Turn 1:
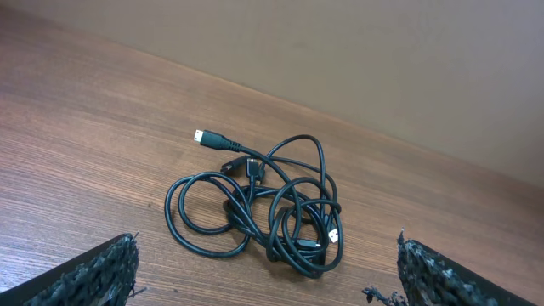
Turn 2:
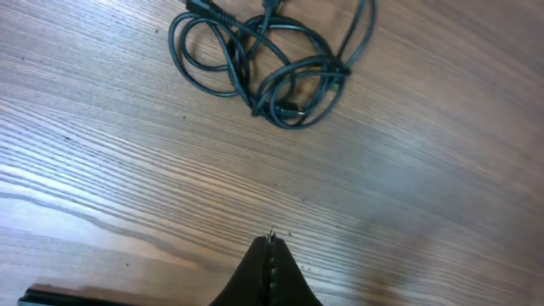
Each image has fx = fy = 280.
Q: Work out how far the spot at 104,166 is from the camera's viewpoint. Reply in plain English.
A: About 31.6 centimetres from the camera.
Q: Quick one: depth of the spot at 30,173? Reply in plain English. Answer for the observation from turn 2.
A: It's roughly 30.7 centimetres from the lens.
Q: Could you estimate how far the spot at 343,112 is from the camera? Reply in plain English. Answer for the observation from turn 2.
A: Its depth is about 34.1 centimetres.
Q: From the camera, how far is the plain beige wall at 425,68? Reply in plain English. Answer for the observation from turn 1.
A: Estimated at 55.8 centimetres.
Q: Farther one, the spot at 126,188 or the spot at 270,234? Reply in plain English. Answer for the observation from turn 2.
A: The spot at 270,234, by depth.
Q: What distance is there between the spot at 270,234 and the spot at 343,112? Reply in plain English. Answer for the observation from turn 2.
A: Close to 18.9 centimetres.
